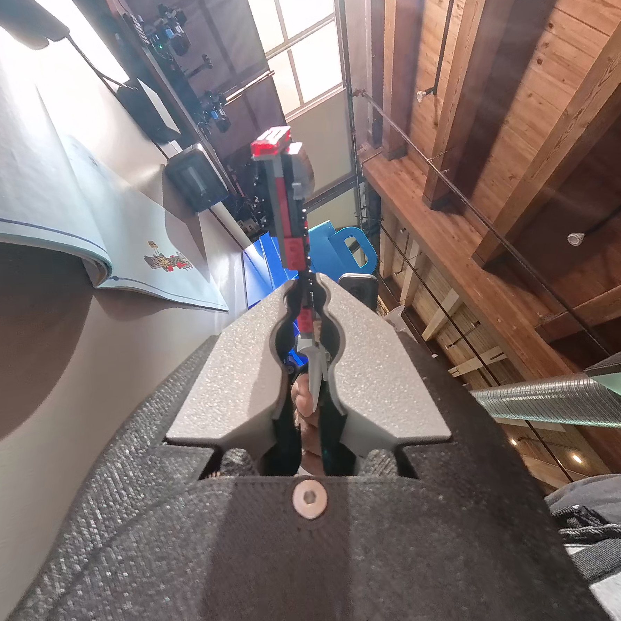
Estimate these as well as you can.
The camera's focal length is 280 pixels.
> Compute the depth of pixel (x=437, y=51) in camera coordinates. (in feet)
10.5 feet
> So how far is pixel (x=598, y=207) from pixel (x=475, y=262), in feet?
5.2 feet
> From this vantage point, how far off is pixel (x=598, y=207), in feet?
8.1 feet
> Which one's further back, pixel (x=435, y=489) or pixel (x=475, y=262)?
pixel (x=475, y=262)
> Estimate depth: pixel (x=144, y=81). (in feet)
5.4 feet
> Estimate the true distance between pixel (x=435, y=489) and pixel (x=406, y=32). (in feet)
15.3 feet
